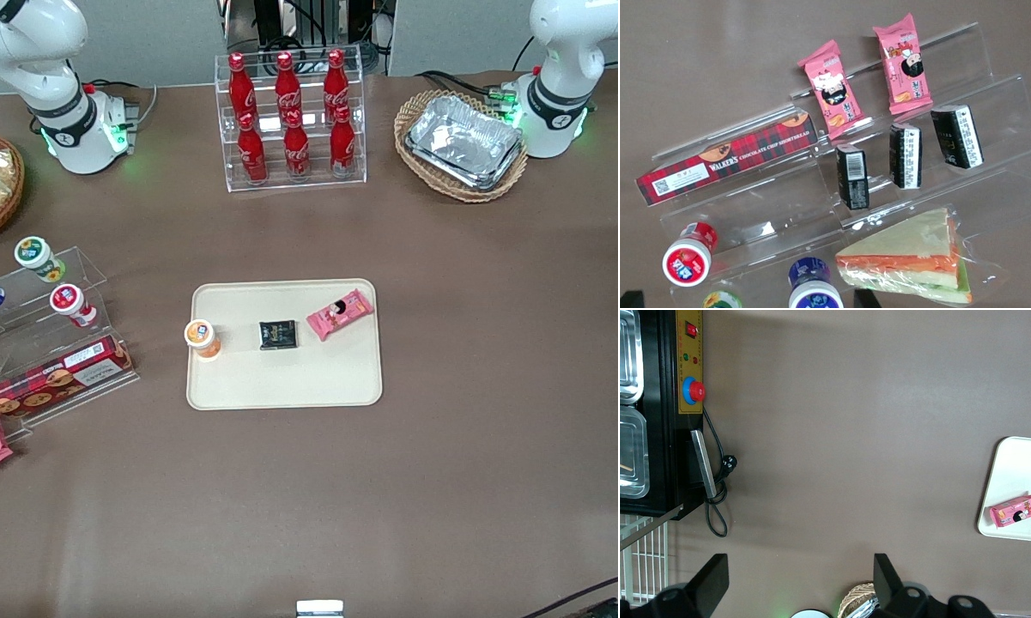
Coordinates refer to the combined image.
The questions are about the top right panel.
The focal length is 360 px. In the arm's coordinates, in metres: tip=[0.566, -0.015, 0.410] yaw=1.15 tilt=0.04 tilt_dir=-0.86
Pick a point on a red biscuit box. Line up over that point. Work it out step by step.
Red biscuit box: at (725, 164)
Where the gripper would land: (774, 161)
Offset right in the image ≈ -0.060 m
Offset up in the image ≈ 0.011 m
Image right, in the arm's axes = (cos(yaw), sin(yaw)) = (cos(1.15), sin(1.15)) = (0.408, 0.913)
Image up, in the arm's axes = (-sin(yaw), cos(yaw)) = (-0.913, 0.408)
Move = offset right · image right + offset up · image up = -0.060 · (0.408, 0.913) + 0.011 · (-0.913, 0.408) = (-0.035, -0.050) m
Goal = tip + move = (0.566, -0.015) + (-0.035, -0.050) = (0.531, -0.065) m
Length of the move = √((-0.035)² + (-0.050)²) = 0.061 m
Already lined up (within 0.02 m)? 0.061 ≥ 0.02, so no
